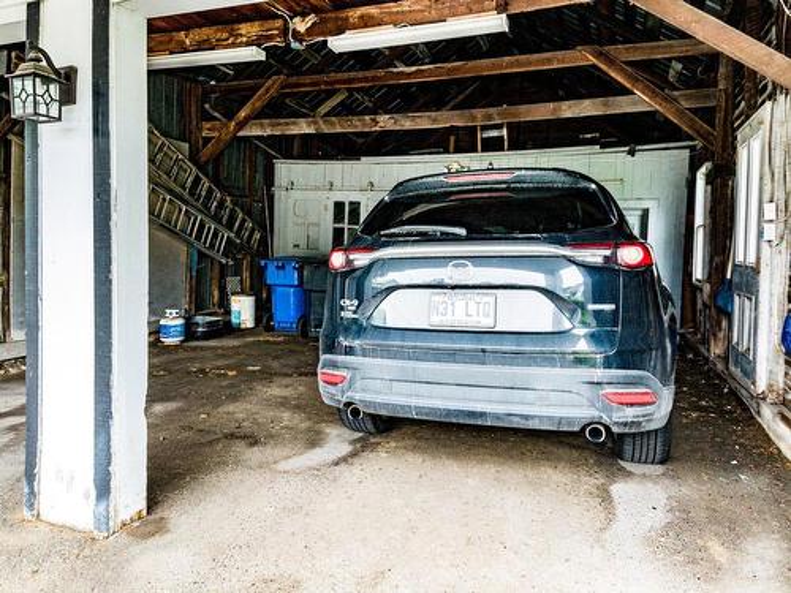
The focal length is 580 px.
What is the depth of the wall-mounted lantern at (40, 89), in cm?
199.0
